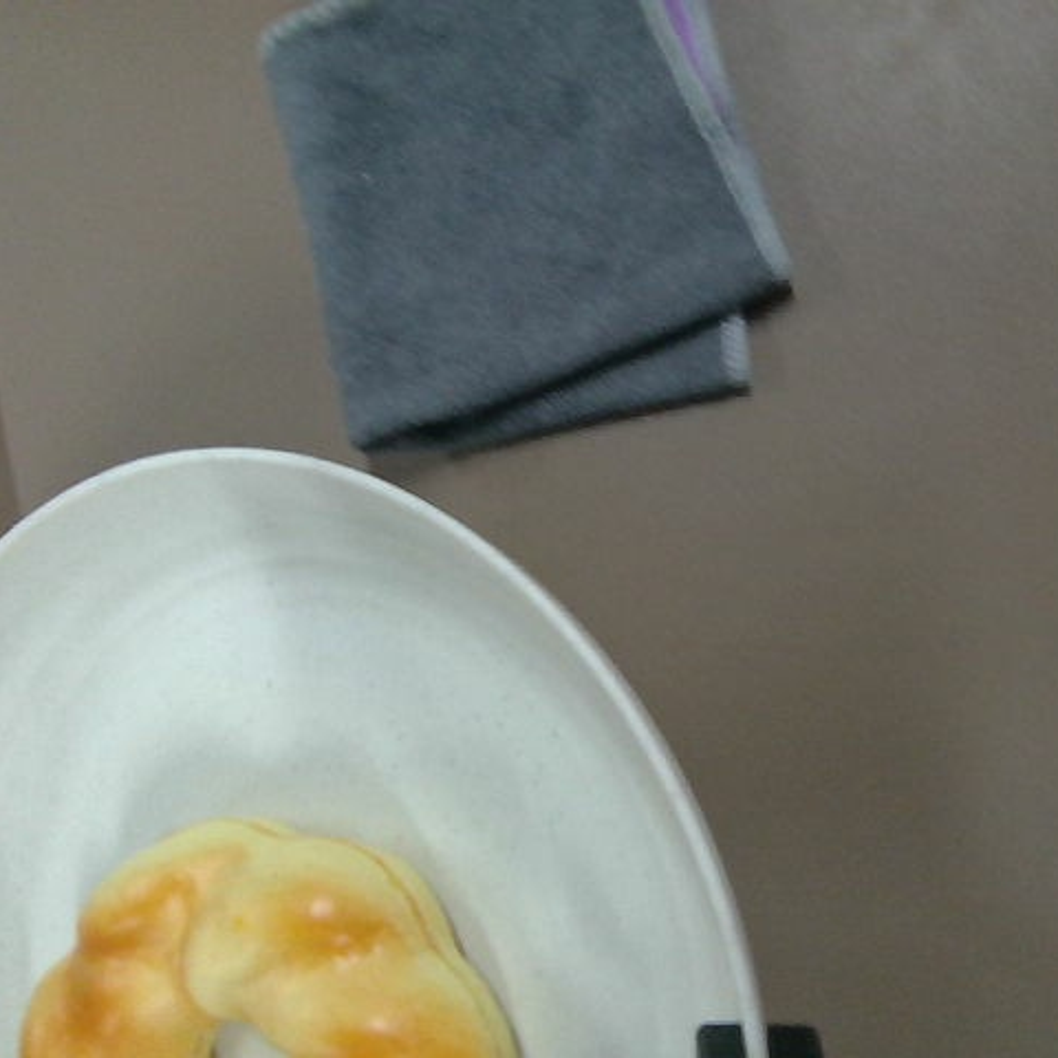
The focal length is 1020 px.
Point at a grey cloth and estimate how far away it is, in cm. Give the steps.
Location: (541, 225)
Edge pixels: (311, 244), (747, 152)
Span in pixels = √((747 - 311)² + (244 - 152)²) = 446 px
Physical span ≈ 12.8 cm
Depth = focal length · physical span / span in pixels = 1020 · 12.8 / 446 = 29.3 cm
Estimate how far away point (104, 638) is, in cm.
20.1
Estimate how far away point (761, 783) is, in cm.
27.3
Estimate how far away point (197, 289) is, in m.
0.309
